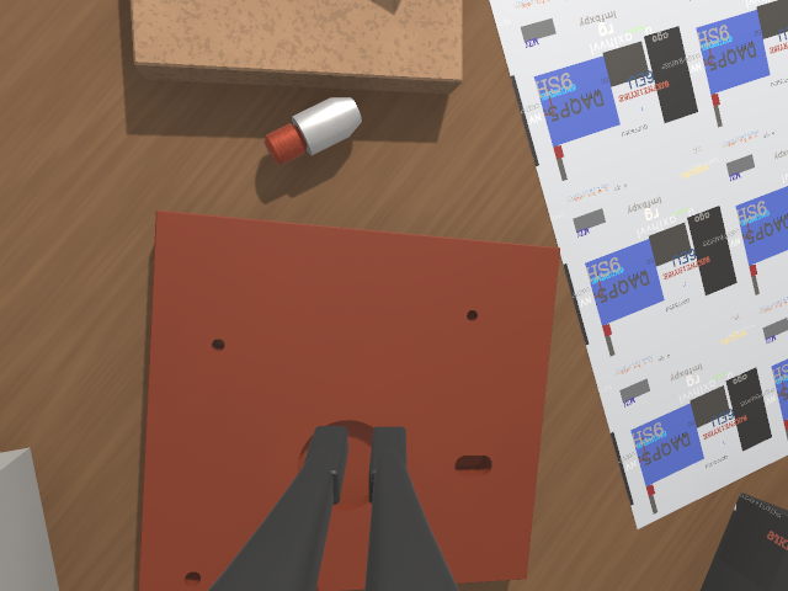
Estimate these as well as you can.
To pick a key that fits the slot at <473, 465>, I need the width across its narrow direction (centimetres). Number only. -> 0.9
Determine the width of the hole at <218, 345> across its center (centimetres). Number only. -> 0.5
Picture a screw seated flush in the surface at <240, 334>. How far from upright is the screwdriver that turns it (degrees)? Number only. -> 0
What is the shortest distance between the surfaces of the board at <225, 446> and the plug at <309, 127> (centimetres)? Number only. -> 2.2
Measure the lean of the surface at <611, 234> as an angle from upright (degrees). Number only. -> 90
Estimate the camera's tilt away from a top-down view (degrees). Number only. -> 13
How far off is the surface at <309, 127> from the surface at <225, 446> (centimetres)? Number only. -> 12.6
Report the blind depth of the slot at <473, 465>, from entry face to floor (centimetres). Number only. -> 1.0
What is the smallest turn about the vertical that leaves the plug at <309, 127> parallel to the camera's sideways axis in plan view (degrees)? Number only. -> 28
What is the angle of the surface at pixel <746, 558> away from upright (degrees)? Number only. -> 0
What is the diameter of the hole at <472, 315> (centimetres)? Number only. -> 0.5
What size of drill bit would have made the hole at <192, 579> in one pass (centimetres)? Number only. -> 0.6
